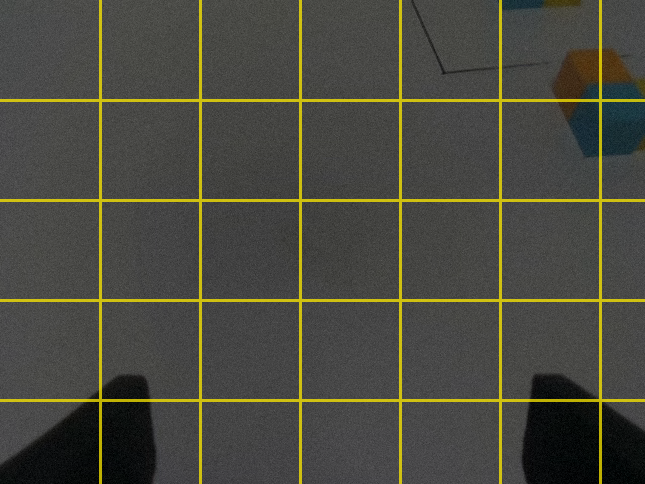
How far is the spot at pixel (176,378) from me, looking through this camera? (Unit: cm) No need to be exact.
approximately 37 centimeters

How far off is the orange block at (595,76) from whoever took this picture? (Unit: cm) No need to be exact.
approximately 49 centimeters

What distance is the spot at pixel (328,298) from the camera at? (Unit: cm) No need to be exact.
approximately 40 centimeters

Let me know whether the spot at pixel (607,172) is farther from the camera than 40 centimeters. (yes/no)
yes

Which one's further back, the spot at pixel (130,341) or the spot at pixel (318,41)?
the spot at pixel (318,41)

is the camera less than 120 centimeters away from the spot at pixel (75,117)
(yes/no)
yes

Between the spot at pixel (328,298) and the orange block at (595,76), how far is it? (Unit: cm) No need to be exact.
approximately 28 centimeters

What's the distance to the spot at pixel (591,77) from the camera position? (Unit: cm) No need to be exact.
approximately 49 centimeters

